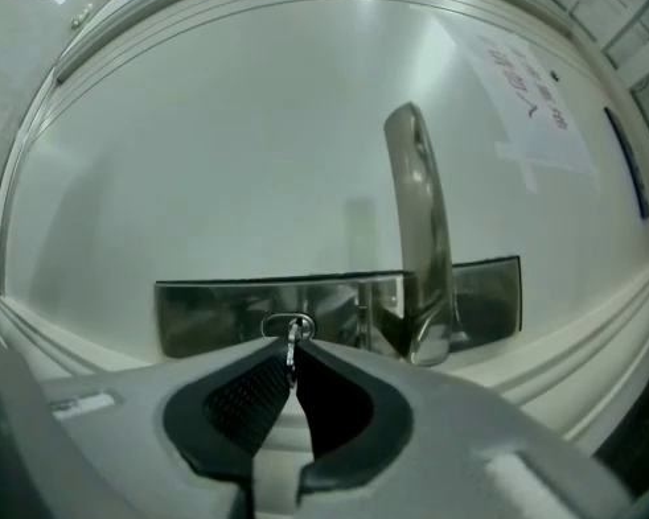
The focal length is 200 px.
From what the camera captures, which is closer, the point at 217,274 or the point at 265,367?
the point at 265,367

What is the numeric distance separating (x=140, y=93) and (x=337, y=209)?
13.72 inches

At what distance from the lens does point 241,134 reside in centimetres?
15.5

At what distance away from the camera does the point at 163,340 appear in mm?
142

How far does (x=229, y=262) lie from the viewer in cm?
14.9

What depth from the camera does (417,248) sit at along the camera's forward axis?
9.4 cm

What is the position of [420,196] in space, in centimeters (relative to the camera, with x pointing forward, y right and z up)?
(8.9, 4.7, 2.9)

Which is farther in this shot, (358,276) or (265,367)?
(358,276)

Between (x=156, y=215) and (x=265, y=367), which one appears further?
(x=156, y=215)

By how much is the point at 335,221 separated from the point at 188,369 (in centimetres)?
13.0

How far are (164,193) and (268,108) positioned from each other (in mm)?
136

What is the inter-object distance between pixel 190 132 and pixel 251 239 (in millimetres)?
143

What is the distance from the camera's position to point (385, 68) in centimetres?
15.8

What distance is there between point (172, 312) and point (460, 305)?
0.775 ft

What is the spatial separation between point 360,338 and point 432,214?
0.312 ft

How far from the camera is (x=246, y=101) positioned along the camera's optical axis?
15.6cm

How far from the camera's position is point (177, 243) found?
0.150 m

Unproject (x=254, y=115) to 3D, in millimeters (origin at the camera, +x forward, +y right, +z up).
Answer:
(156, -65, 140)

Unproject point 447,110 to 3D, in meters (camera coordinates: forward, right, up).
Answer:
(0.156, 0.130, 0.145)

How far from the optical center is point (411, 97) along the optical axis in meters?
0.157

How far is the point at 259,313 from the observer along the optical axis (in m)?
0.146
